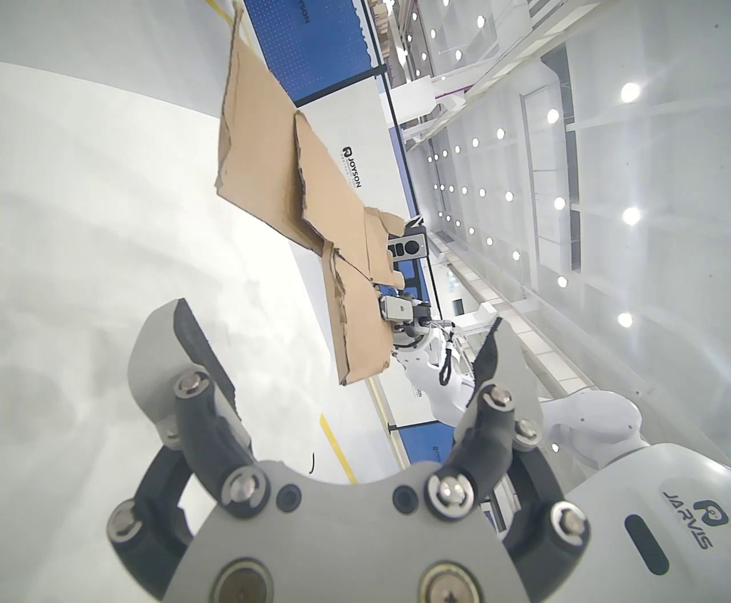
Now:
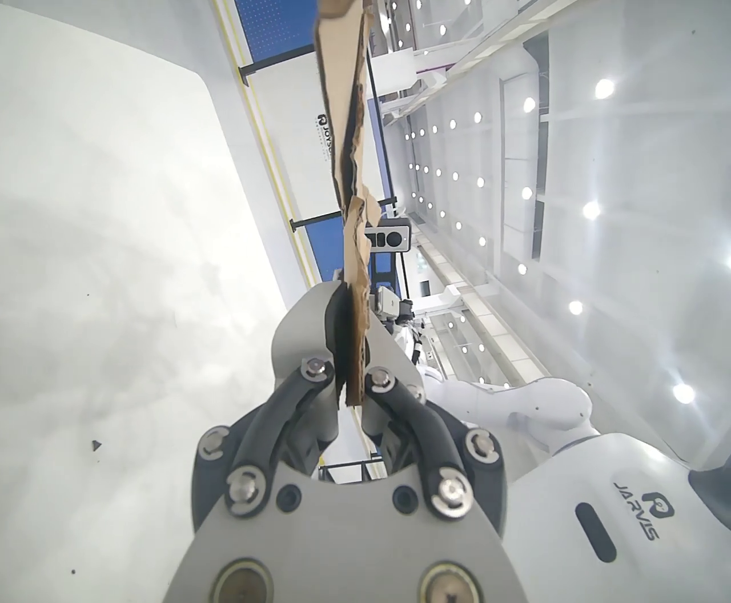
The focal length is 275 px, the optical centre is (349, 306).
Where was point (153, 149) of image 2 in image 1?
[205, 189]
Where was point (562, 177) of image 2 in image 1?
[596, 184]
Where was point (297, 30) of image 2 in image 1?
[319, 74]
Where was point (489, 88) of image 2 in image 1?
[510, 104]
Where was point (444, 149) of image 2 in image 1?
[468, 168]
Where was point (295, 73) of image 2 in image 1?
[321, 112]
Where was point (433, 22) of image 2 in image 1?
[449, 48]
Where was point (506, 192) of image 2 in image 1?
[538, 204]
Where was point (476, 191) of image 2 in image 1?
[505, 205]
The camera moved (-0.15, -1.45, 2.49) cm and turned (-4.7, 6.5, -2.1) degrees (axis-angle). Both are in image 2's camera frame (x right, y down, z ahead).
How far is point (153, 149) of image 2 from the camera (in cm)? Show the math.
Same point in image 1: (205, 189)
Lens distortion: too large to triangulate
Depth by eye: about 31.2 cm
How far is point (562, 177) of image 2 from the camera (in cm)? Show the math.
Same point in image 1: (596, 184)
Lens distortion: too large to triangulate
Depth by eye: about 385.4 cm
